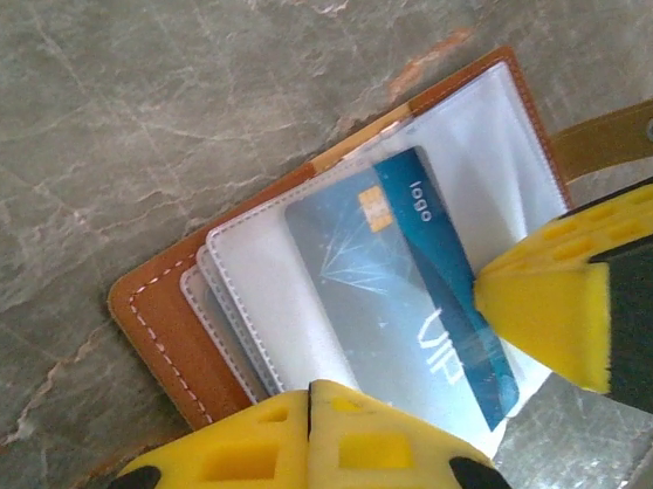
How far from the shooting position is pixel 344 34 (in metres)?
0.133

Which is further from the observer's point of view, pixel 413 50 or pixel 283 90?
pixel 413 50

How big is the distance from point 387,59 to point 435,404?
4.04 inches

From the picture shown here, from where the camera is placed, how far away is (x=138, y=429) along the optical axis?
0.090m

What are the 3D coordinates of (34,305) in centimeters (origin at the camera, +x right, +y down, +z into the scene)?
(-5.3, 1.1, 8.2)

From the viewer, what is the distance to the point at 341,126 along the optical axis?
0.420 ft

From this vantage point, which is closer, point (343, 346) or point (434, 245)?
point (343, 346)

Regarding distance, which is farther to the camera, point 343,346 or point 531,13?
point 531,13

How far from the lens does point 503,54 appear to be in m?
0.173

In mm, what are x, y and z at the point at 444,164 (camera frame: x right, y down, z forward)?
(36, -25, 143)

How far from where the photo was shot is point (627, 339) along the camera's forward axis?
0.108 metres

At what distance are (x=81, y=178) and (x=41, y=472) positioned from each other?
54 millimetres

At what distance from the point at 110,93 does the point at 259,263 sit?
4.8 centimetres

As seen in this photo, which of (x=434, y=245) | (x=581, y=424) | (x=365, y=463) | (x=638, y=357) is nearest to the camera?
(x=365, y=463)

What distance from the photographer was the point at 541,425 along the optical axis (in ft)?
0.548

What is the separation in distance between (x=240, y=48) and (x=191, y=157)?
32mm

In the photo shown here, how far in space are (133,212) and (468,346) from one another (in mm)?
98

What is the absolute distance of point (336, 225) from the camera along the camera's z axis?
116 millimetres

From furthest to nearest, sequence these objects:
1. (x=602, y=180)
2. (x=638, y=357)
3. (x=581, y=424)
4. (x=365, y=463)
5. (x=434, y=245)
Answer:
1. (x=602, y=180)
2. (x=581, y=424)
3. (x=434, y=245)
4. (x=638, y=357)
5. (x=365, y=463)

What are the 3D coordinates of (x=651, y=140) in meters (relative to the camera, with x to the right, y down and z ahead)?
(0.103, -0.033, 0.147)

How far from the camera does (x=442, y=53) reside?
0.519ft

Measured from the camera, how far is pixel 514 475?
0.155 m

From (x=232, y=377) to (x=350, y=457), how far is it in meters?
0.039
